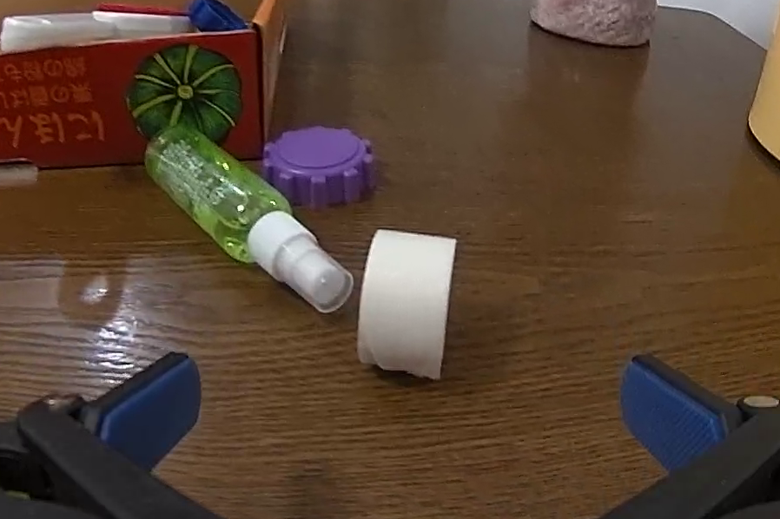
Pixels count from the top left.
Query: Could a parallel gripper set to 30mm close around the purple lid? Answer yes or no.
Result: no
